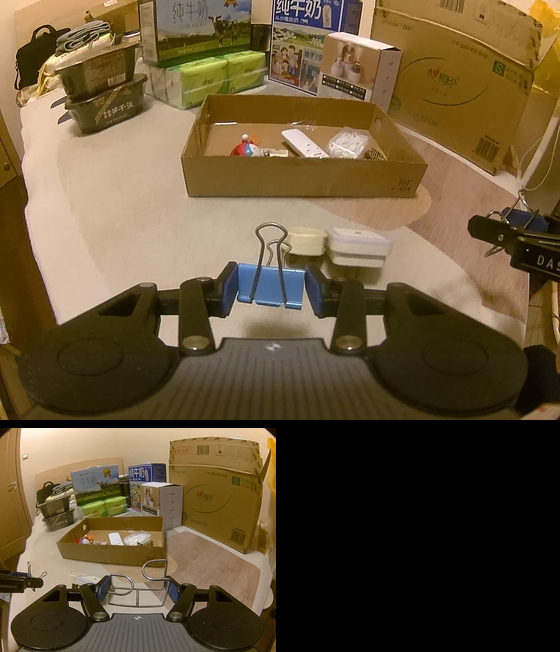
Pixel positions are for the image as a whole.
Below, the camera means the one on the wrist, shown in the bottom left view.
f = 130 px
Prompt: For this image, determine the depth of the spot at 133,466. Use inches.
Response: About 23.5 in

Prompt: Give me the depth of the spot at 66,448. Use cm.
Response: About 114.2 cm

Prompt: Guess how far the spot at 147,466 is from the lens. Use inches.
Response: About 20.2 in

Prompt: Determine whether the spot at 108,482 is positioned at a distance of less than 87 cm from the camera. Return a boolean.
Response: True

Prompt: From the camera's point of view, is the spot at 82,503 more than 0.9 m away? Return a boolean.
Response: False

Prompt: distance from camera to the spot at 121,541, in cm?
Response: About 43.0 cm

